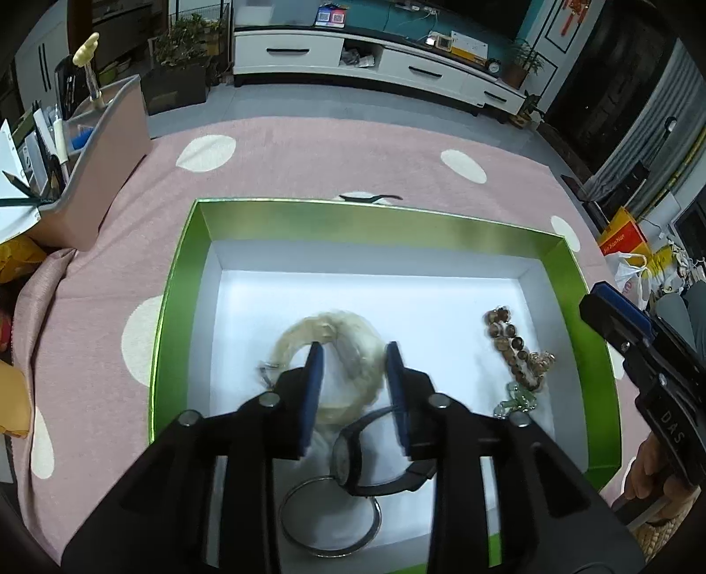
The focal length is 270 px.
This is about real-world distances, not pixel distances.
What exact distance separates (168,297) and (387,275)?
15.1 cm

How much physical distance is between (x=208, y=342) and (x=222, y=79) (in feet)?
5.721

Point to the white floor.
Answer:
[169,104]

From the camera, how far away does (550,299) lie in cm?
19.4

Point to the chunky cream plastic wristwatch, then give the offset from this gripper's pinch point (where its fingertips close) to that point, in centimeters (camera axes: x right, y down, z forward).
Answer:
(348,340), offset (-0.2, -0.1, 2.0)

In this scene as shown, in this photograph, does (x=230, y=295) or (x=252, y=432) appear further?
(x=230, y=295)

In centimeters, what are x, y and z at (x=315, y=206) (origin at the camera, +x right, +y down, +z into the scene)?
(-2.0, -3.8, 13.7)

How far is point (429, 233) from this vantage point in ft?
0.540

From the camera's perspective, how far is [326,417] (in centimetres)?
14.0

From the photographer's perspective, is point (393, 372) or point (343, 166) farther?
point (343, 166)

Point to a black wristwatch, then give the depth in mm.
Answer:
(353, 459), 113 mm

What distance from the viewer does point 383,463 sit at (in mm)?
139

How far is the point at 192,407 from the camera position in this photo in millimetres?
108

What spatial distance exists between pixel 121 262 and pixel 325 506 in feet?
0.776

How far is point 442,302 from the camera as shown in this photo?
8.08 inches

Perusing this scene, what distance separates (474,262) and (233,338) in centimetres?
18.5

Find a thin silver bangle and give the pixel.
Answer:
(328, 521)

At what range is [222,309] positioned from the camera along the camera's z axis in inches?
6.58

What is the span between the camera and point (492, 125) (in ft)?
5.242

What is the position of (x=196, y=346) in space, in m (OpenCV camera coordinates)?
(-0.084, 0.036, 0.125)

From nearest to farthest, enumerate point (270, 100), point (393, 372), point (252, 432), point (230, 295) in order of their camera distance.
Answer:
1. point (252, 432)
2. point (393, 372)
3. point (230, 295)
4. point (270, 100)
